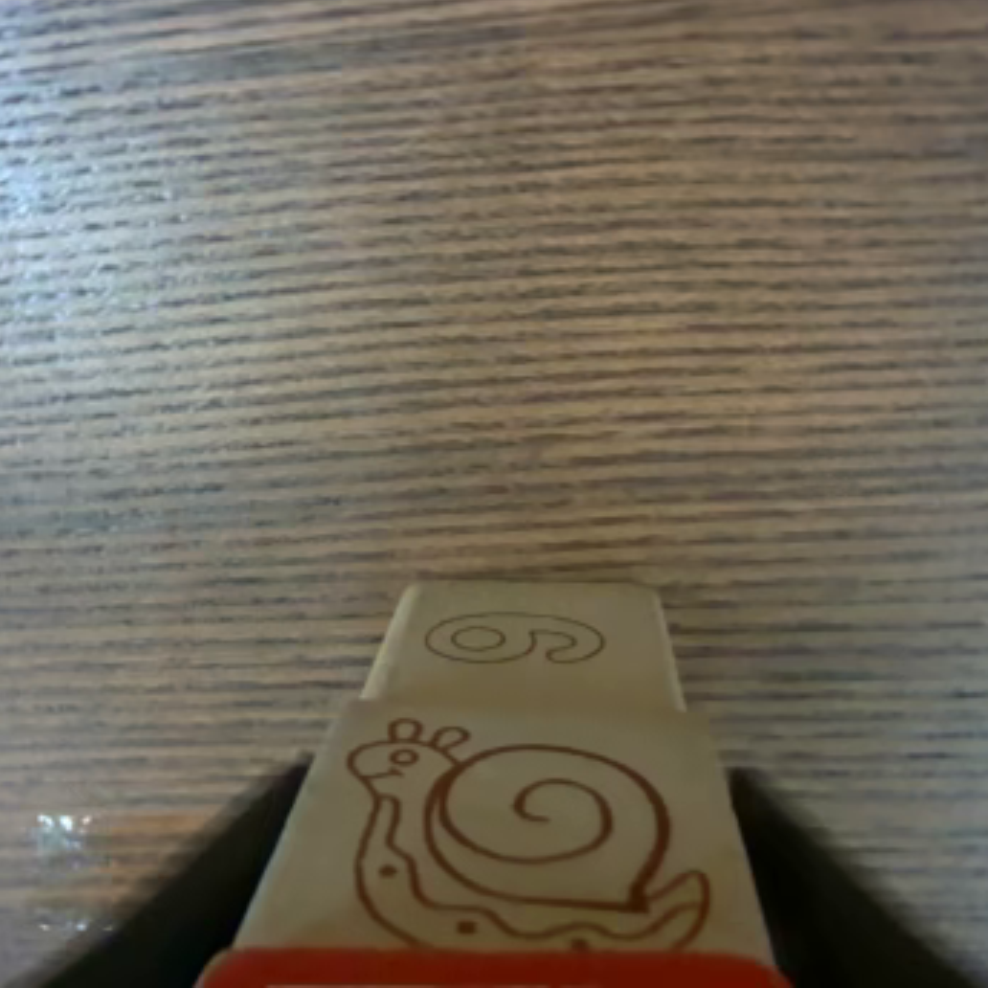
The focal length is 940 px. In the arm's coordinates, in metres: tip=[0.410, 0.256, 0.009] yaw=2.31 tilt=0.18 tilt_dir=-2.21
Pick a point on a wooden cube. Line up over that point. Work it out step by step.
Wooden cube: pixel (532, 644)
Spot straight below the gripper: (522, 709)
Offset right in the image ≈ 0.001 m
Offset up in the image ≈ 0.018 m
Image right, in the arm's axes = (cos(yaw), sin(yaw)) = (cos(2.31), sin(2.31)) = (-0.674, 0.739)
Image up, in the arm's axes = (-sin(yaw), cos(yaw)) = (-0.739, -0.674)
Move = offset right * image right + offset up * image up = 0.001 * (-0.674, 0.739) + 0.018 * (-0.739, -0.674) = (-0.014, -0.011) m
New position = tip + move = (0.410, 0.256) + (-0.014, -0.011) = (0.396, 0.245) m
Distance to move = sqrt((-0.014)^2 + (-0.011)^2) = 0.018 m
Lined up before moving (within 0.02 m)? 0.018 < 0.02, so yes
